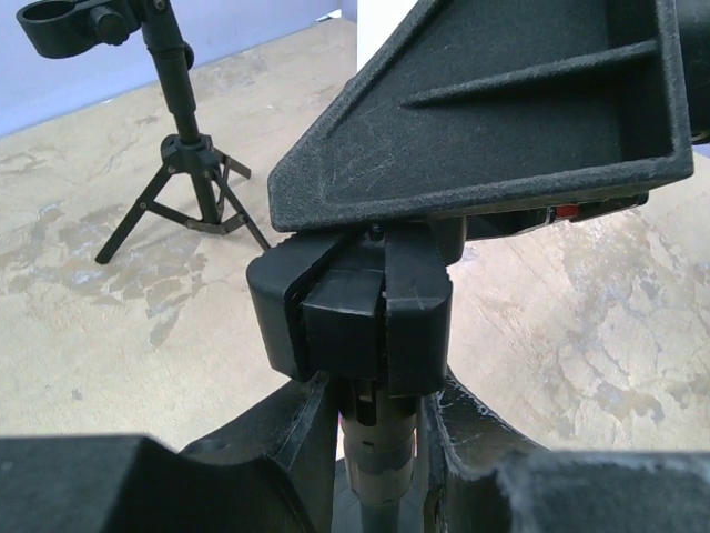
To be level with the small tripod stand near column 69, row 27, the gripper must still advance 7.0 inches.
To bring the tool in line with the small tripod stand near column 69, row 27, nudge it left.
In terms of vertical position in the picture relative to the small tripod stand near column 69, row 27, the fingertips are further down.
